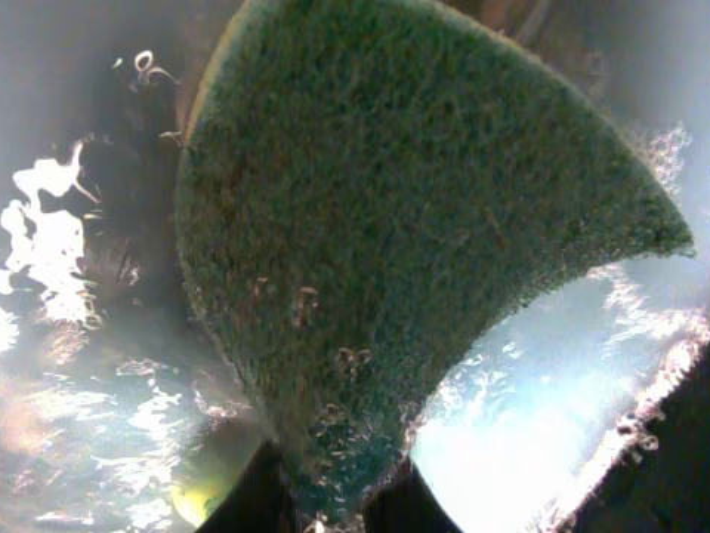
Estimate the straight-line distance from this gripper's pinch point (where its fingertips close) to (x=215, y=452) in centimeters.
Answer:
2.3

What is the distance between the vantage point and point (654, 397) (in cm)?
10.5

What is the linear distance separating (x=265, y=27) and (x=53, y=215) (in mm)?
42

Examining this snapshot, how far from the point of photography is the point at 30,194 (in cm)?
6.9

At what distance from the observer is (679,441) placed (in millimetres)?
101

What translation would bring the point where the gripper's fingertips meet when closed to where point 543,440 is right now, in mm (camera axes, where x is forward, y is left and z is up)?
(11, -47, -4)

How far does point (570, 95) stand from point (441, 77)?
2.0 cm

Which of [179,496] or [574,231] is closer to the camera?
[574,231]

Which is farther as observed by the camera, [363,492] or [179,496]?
[179,496]

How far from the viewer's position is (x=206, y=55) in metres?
0.065

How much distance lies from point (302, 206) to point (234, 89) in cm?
1.9

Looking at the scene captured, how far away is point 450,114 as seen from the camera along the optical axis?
0.065 meters

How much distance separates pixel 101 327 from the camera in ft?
0.258

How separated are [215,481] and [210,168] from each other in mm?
68

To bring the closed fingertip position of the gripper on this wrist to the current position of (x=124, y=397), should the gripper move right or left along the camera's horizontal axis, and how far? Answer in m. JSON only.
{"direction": "left", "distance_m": 0.037}

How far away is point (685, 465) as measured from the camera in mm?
100

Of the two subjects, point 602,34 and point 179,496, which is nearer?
point 602,34

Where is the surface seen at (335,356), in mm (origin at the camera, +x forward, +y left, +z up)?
(70, 3, -13)

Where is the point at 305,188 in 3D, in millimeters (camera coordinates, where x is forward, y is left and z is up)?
(67, 7, 11)

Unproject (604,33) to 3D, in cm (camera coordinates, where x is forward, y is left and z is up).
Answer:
(7.1, -3.6, 3.4)

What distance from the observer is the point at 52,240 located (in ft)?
0.237

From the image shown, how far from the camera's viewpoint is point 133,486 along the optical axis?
97 mm

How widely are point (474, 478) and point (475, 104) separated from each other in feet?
0.270

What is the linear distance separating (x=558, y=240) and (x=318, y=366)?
4.0 cm
